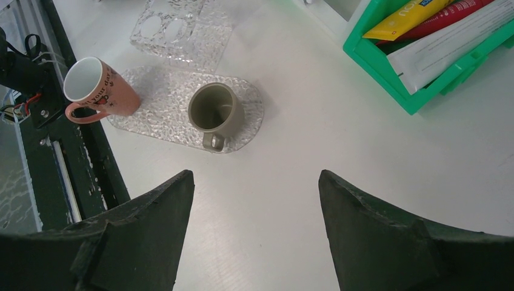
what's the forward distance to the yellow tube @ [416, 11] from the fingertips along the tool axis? 21.2cm.
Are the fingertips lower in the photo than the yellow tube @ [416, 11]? Yes.
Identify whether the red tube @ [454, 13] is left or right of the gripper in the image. Right.
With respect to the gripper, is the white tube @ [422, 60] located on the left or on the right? Right.
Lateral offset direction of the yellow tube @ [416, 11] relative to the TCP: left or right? Right.
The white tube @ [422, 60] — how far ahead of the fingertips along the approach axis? 15.8cm.
